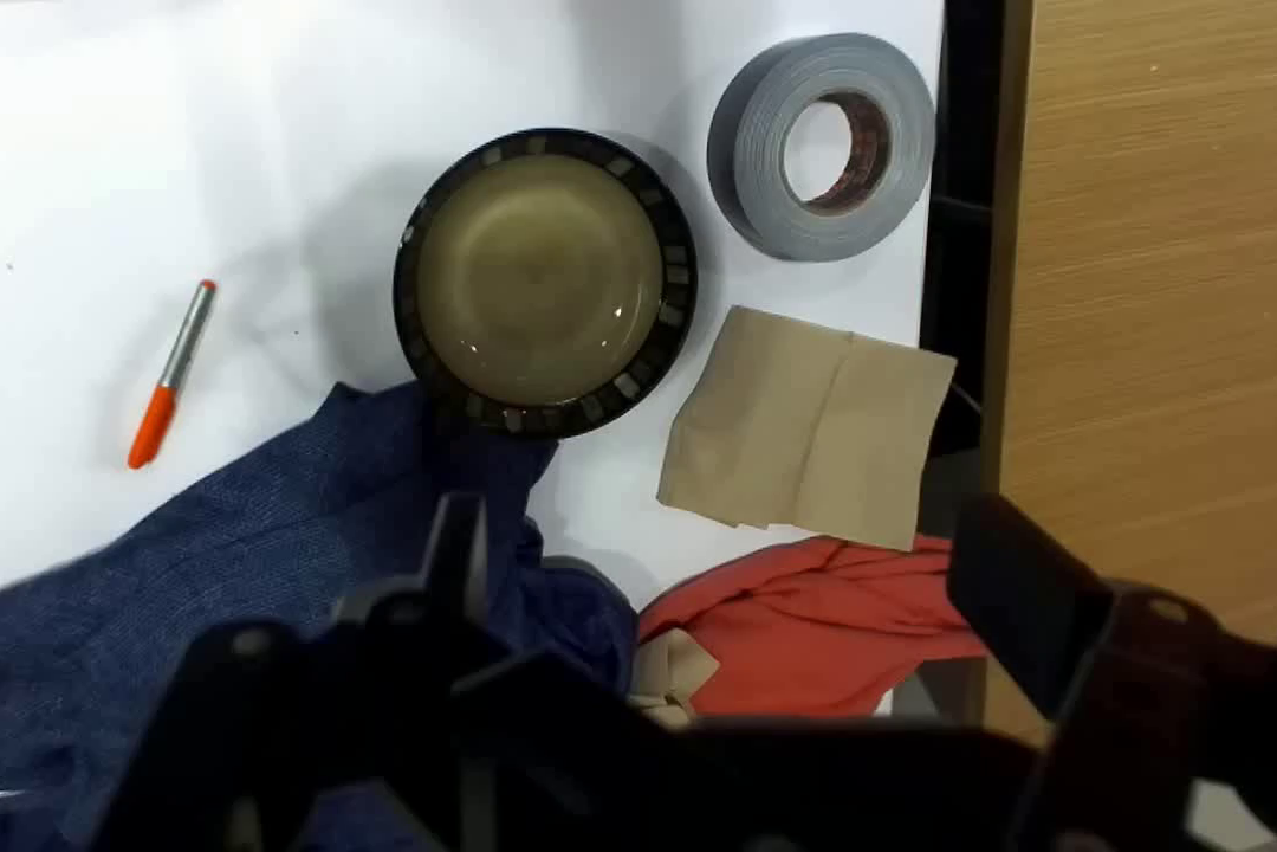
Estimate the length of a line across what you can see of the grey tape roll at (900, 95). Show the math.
Physical size ≈ 15.7 cm
Edges: (707, 147), (934, 147)
Apparent size = 934 - 707 = 227 px
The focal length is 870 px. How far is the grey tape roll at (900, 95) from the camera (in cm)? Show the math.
Distance = focal length · physical size / apparent size = 870 · 15.7 / 227 = 60.2 cm
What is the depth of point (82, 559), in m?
0.602
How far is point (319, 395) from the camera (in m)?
0.603
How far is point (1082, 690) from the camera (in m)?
0.093
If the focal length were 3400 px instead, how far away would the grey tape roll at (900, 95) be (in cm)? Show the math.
Distance = focal length · physical size / apparent size = 3400 · 15.7 / 227 = 235.2 cm
